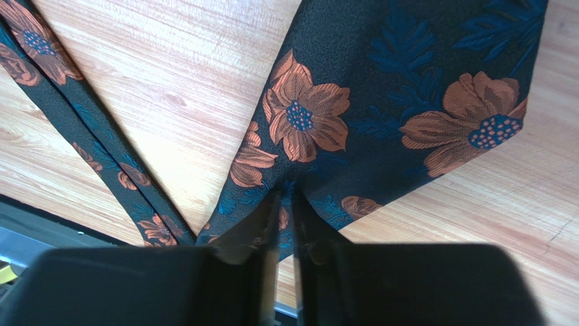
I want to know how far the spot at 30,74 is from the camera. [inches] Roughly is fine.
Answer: It's 6 inches away.
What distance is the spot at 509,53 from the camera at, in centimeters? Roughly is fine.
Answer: That's 8 centimeters.
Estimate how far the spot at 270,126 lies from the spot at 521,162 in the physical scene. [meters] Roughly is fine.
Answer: Roughly 0.09 meters.
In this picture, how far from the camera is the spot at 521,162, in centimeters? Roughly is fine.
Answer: 10 centimeters or so.
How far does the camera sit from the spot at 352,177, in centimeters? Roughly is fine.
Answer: About 12 centimeters.
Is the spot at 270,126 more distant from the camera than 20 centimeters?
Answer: no
